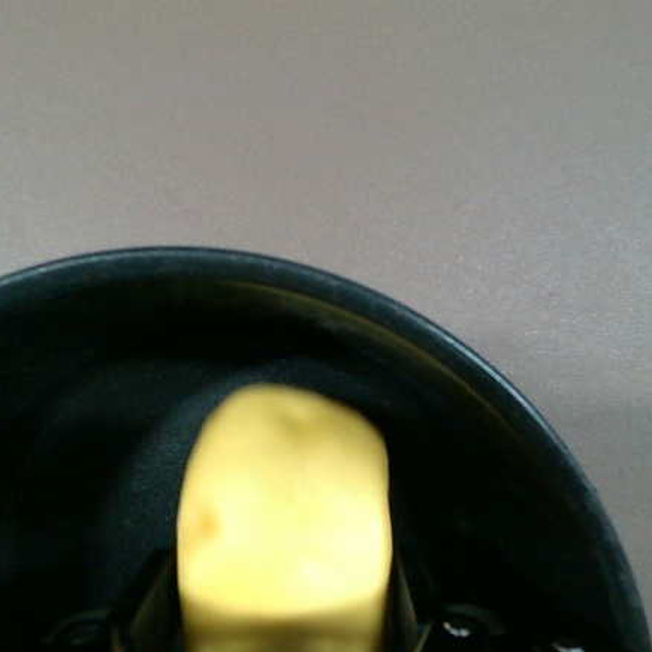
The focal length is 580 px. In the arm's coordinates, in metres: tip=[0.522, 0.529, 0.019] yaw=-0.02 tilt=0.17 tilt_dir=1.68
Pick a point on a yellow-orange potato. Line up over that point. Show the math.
Yellow-orange potato: at (280, 555)
Going straight down, the gripper lands at: (287, 571)
Error right in the picture: about 0.001 m
Error up in the picture: about 0.015 m
Picture right, in the arm's axes = (cos(yaw), sin(yaw)) = (cos(-0.02), sin(-0.02)) = (1.000, -0.020)
Picture up, in the arm's axes = (-sin(yaw), cos(yaw)) = (0.020, 1.000)
Move = error right * picture right + error up * picture up = 0.001 * (1.000, -0.020) + 0.015 * (0.020, 1.000) = (0.001, 0.015) m
Target = tip + move = (0.522, 0.529) + (0.001, 0.015) = (0.523, 0.544) m
Length of the move = sqrt(0.001^2 + 0.015^2) = 0.015 m
Lined up to begin with (within 0.02 m)? 0.015 < 0.02, so yes
